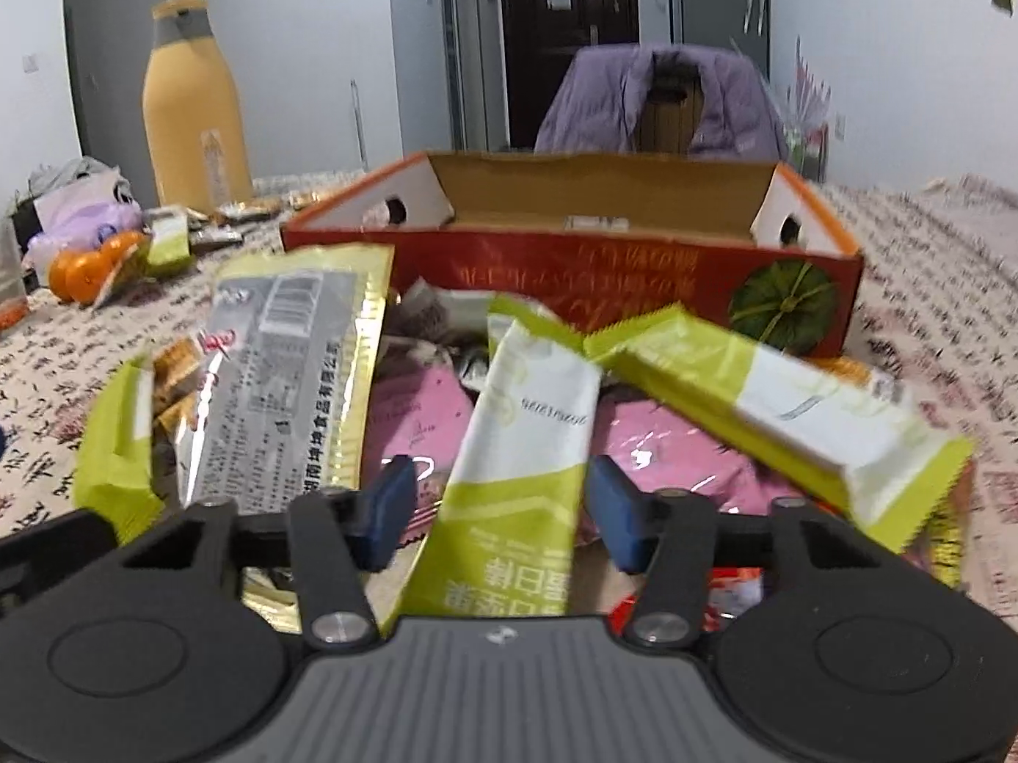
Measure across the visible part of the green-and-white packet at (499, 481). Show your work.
Actual span ≈ 4.2 cm
Edge pixels: (455, 465), (578, 511)
Span in the image = sqrt((578 - 455)^2 + (511 - 465)^2) = 131 px
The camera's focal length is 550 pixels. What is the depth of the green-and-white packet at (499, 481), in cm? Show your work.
Distance = focal length * actual span / span in the image = 550 * 4.2 / 131 = 17.6 cm
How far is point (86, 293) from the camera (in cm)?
41.0
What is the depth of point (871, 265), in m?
0.393
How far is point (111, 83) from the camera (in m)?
2.886
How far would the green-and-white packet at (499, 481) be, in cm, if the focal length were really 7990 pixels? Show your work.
Distance = focal length * actual span / span in the image = 7990 * 4.2 / 131 = 256.2 cm
